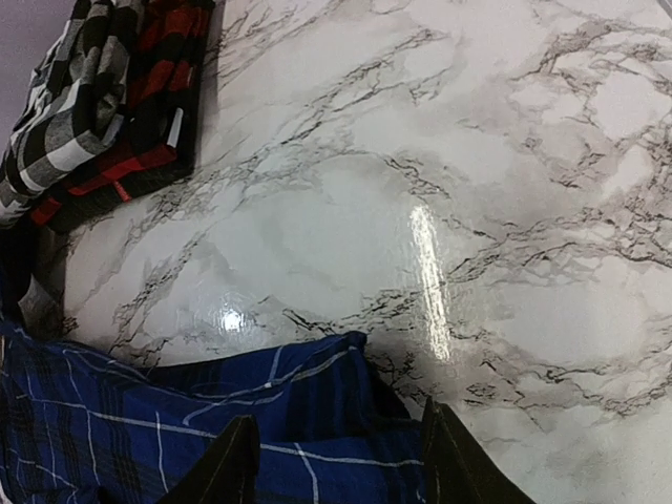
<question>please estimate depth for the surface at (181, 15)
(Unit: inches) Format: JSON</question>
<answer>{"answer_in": 9.7}</answer>
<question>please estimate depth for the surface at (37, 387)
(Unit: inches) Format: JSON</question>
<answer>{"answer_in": 12.0}</answer>
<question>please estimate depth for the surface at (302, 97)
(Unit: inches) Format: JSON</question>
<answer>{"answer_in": 9.1}</answer>
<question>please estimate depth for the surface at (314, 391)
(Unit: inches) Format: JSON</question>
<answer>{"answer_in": 5.8}</answer>
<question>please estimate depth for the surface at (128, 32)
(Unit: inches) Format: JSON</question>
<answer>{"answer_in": 8.4}</answer>
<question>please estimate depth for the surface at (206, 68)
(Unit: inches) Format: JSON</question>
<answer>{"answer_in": 11.3}</answer>
